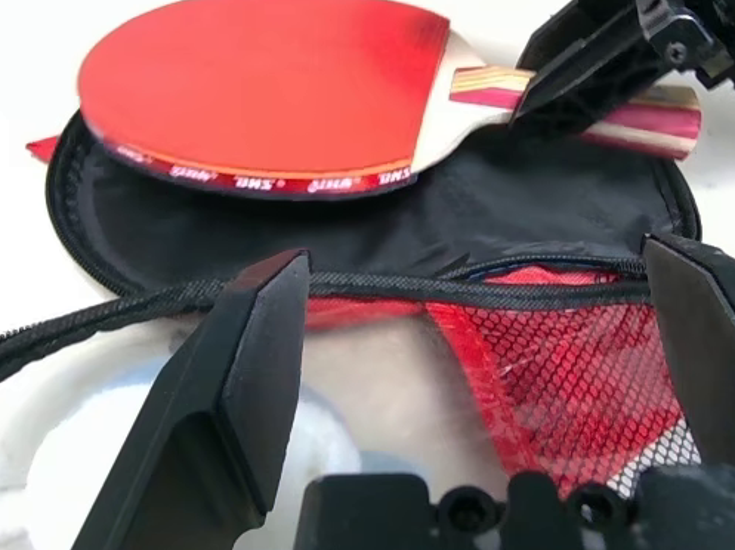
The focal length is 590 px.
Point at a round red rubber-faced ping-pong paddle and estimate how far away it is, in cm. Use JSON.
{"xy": [263, 85], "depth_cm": 25.7}
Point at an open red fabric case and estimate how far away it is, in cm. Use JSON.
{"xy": [405, 216], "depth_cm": 25.4}
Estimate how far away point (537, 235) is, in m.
0.251
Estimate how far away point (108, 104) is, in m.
0.240
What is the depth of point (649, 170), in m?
0.283
